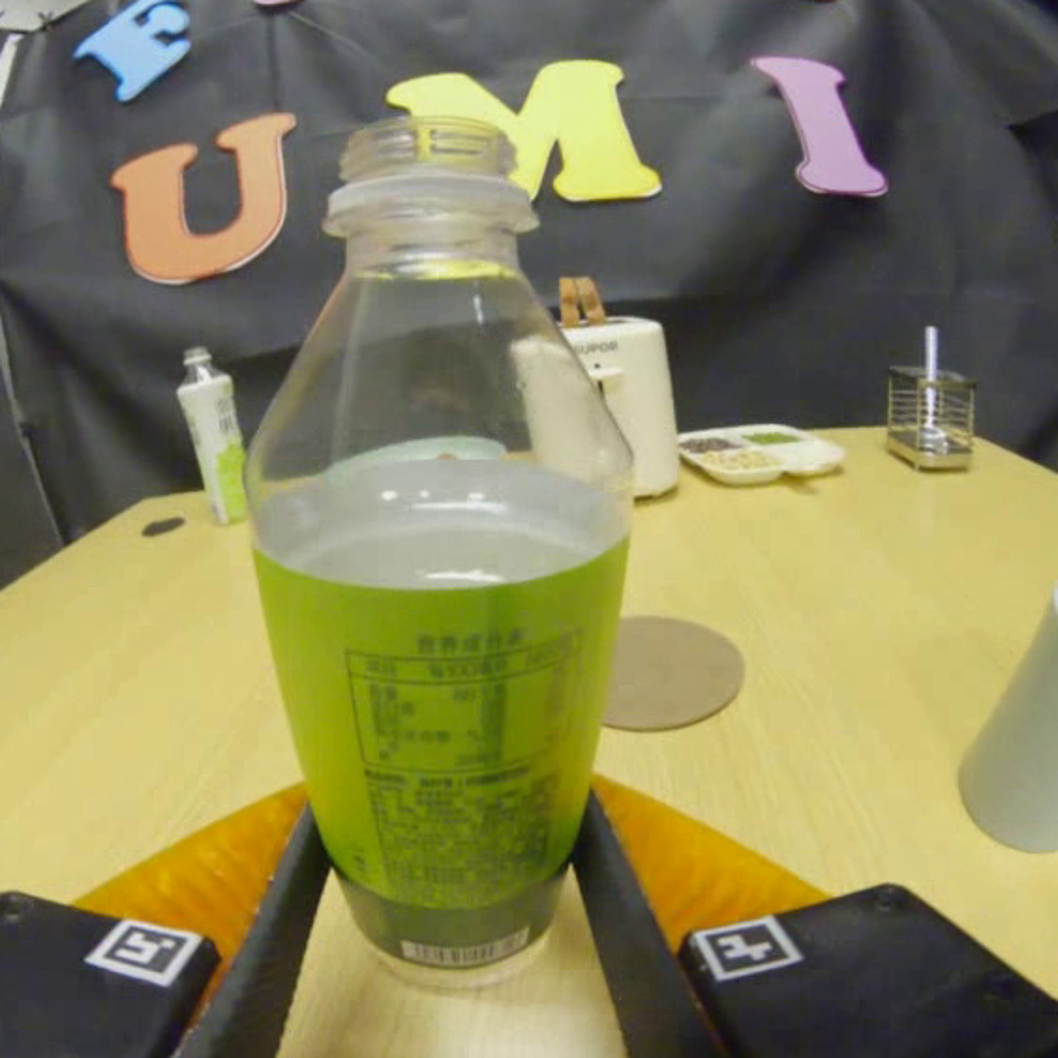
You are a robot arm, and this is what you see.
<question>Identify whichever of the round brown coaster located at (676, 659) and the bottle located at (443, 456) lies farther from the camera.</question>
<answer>round brown coaster</answer>
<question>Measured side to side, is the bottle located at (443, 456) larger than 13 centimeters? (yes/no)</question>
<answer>No</answer>
